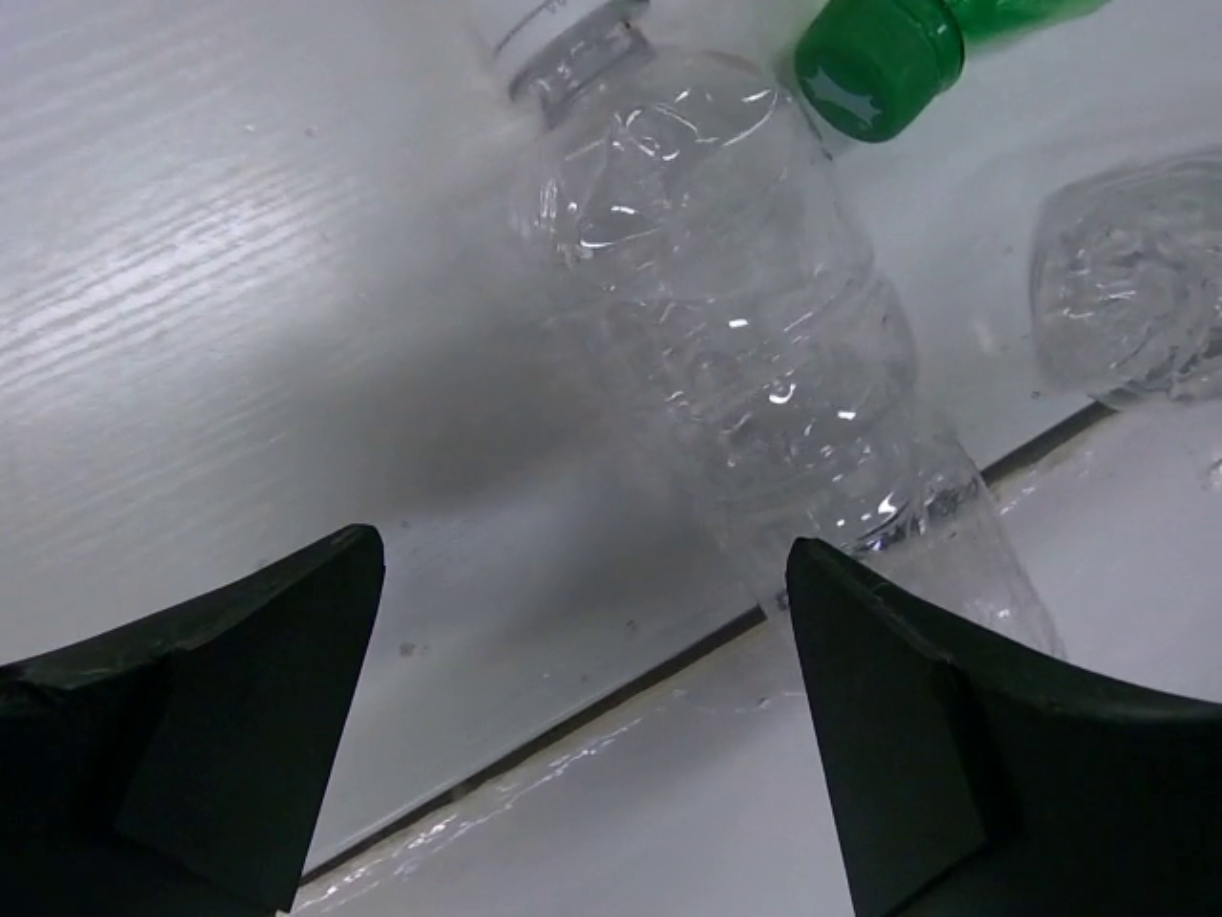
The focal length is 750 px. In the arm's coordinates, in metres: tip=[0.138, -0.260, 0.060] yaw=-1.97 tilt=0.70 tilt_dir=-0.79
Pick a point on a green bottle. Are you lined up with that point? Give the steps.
Green bottle: pixel (875, 58)
Spot straight below the gripper: (529, 484)
Gap right in the picture: about 0.067 m
Gap up in the picture: about 0.098 m
Picture right, in the arm's axes = (cos(yaw), sin(yaw)) = (cos(-1.97), sin(-1.97)) = (-0.389, -0.921)
Picture up, in the arm's axes = (-sin(yaw), cos(yaw)) = (0.921, -0.389)
Move = gap right * picture right + gap up * picture up = 0.067 * (-0.389, -0.921) + 0.098 * (0.921, -0.389) = (0.064, -0.100) m
Goal = tip + move = (0.138, -0.260) + (0.064, -0.100) = (0.202, -0.360) m
Distance to move = sqrt(0.064^2 + (-0.100)^2) = 0.119 m
Lined up (within 0.02 m)? 0.119 >= 0.02, so no
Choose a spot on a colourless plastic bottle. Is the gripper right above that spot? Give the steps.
Colourless plastic bottle: pixel (728, 300)
Spot straight below the gripper: (529, 484)
Gap right in the picture: about 0.054 m
Gap up in the picture: about 0.047 m
Picture right, in the arm's axes = (cos(yaw), sin(yaw)) = (cos(-1.97), sin(-1.97)) = (-0.389, -0.921)
Picture up, in the arm's axes = (-sin(yaw), cos(yaw)) = (0.921, -0.389)
Move = gap right * picture right + gap up * picture up = 0.054 * (-0.389, -0.921) + 0.047 * (0.921, -0.389) = (0.022, -0.068) m
Goal = tip + move = (0.138, -0.260) + (0.022, -0.068) = (0.160, -0.328) m
Distance to move = sqrt(0.022^2 + (-0.068)^2) = 0.071 m
Lined up (within 0.02 m)? 0.071 >= 0.02, so no
